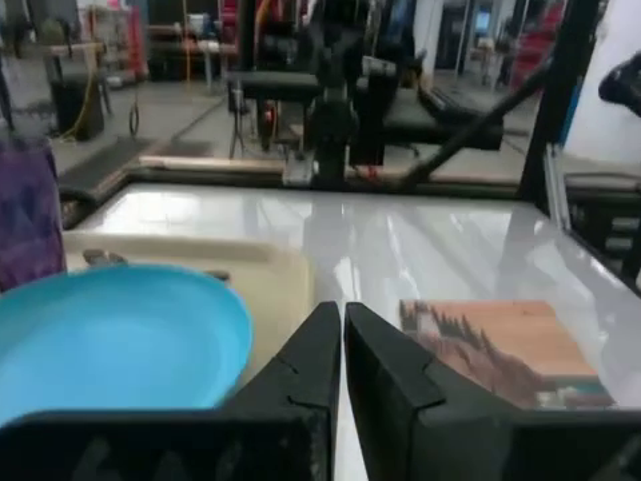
Can you tell me whether the point at x=163, y=344 or the point at x=625, y=253 is closer to the camera? Return JSON. -> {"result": "point at x=163, y=344"}
Quick one: depth of the point at x=18, y=356, in cm? Return JSON. -> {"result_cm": 34.9}
The point at x=269, y=285 is how far from the camera, in cm? Return JSON. -> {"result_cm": 45.9}
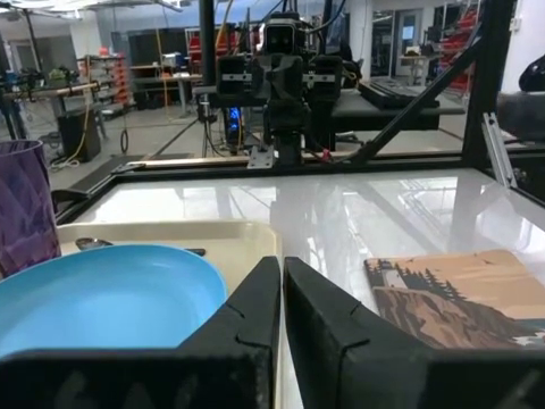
Can you tell me whether the point at x=1, y=343 or the point at x=501, y=277 is closer to the camera? Return JSON. -> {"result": "point at x=1, y=343"}
Quick one: depth of the point at x=8, y=289, in cm? Return JSON. -> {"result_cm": 35.4}
The point at x=500, y=273 is how far from the camera, in cm? Return JSON. -> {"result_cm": 38.9}
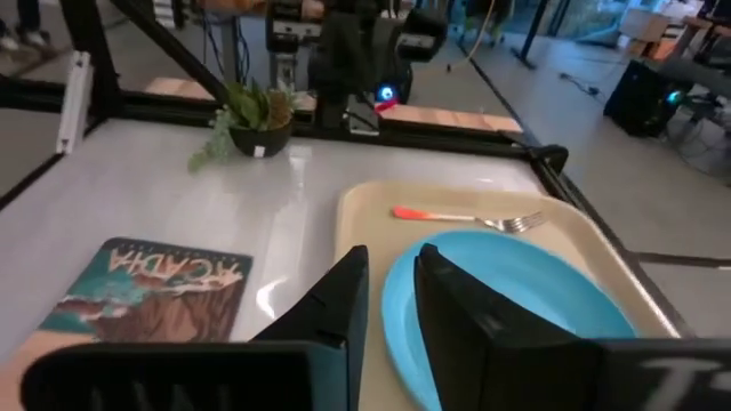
Can you tell me whether the point at x=583, y=128 or the point at x=104, y=295 is closer to the camera? Return JSON. -> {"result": "point at x=104, y=295"}
Quick one: depth of the point at x=628, y=324, in cm? Return JSON. -> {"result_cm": 36.3}
The point at x=111, y=230 is how far from the camera, in cm? Return JSON. -> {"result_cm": 42.3}
